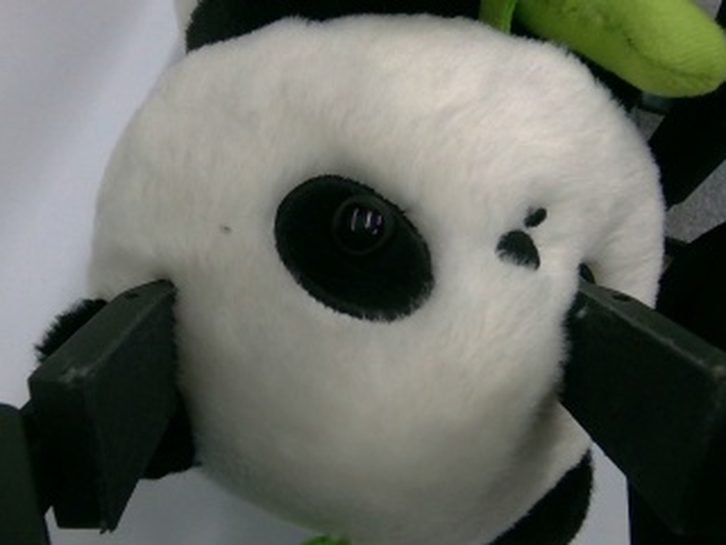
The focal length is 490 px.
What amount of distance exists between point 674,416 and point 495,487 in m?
0.048

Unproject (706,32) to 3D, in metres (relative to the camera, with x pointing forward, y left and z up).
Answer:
(0.092, -0.061, 0.043)

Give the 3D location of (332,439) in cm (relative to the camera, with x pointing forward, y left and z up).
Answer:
(9.7, 0.6, -3.3)

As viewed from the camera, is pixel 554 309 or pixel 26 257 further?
pixel 26 257

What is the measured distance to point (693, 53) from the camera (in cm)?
9.2

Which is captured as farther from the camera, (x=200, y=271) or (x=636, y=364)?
(x=200, y=271)

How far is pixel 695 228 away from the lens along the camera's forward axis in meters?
1.076

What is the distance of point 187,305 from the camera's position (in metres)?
0.090

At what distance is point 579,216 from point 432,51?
41 mm

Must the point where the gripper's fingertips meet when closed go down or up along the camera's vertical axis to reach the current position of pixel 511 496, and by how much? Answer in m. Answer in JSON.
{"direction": "down", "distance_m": 0.041}

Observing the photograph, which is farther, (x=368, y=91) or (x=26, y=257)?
(x=26, y=257)

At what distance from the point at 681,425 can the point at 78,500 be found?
0.080 meters

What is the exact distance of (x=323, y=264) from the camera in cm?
9.6

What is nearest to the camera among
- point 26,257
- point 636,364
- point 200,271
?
point 636,364

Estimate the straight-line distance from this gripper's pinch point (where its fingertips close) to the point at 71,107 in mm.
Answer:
169

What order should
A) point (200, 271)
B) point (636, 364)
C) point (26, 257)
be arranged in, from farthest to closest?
point (26, 257) > point (200, 271) > point (636, 364)

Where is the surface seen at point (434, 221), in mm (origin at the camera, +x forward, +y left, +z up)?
(93, -13, 10)

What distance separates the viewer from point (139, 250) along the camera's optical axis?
9.0 cm

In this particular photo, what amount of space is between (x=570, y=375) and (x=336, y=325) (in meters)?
0.043

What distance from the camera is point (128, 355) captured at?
6.9 centimetres

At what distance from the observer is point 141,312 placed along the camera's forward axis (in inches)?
2.97

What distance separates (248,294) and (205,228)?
0.016m

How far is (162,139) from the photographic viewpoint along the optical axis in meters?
0.093

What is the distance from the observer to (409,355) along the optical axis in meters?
0.095

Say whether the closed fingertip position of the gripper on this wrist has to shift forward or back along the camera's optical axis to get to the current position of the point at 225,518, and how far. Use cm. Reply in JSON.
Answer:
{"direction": "forward", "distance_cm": 3.9}

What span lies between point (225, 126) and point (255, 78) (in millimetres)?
11

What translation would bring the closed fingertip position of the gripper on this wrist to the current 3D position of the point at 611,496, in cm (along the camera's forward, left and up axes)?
(6.2, -8.5, -7.0)
